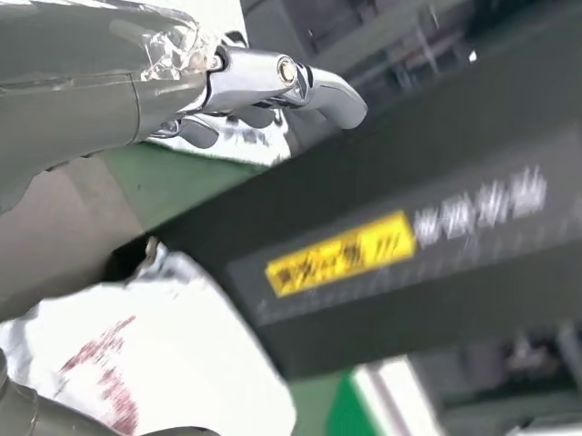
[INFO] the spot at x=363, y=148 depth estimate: 0.192 meters
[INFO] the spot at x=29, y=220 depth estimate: 0.221 meters
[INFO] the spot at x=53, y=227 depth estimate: 0.232 meters
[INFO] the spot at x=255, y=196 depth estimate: 0.221 meters
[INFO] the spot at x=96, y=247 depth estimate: 0.254 meters
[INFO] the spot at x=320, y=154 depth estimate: 0.200 meters
